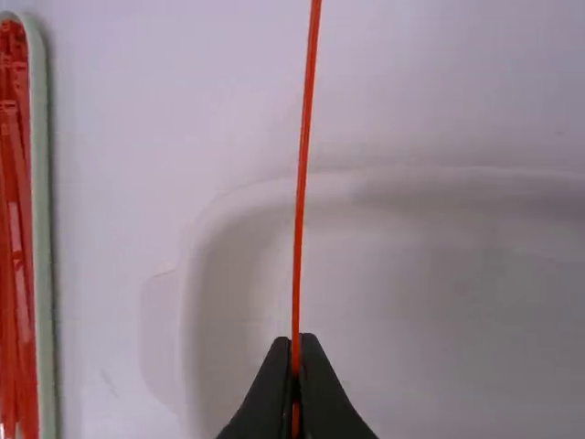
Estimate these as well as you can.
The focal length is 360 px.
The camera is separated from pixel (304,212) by 0.156 m.
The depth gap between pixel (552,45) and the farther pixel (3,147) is 0.132 m.
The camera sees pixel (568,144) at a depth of 0.127 m.
